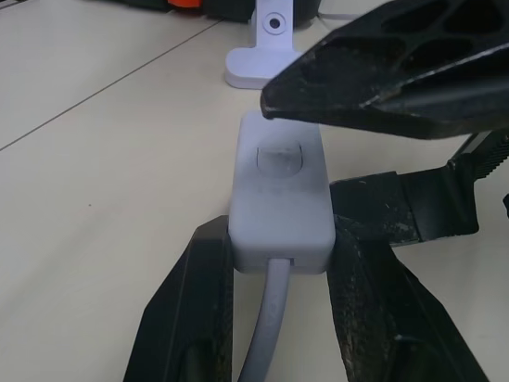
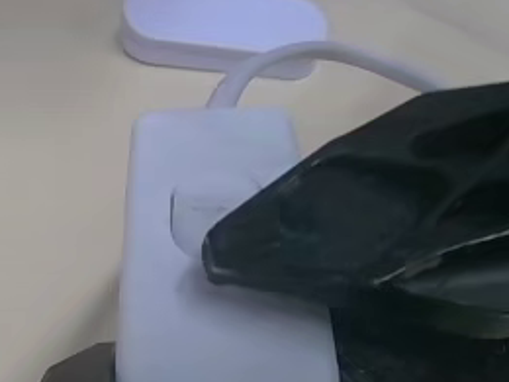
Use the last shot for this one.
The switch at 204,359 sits 0.080 metres from the camera.
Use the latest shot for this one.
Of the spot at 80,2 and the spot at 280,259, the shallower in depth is the spot at 280,259.
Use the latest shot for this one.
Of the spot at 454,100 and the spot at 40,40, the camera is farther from the spot at 40,40.
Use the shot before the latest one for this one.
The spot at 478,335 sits 0.162 metres from the camera.
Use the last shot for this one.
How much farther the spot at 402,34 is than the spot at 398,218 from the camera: 0.250 metres.
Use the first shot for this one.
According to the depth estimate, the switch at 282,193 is 0.088 metres from the camera.
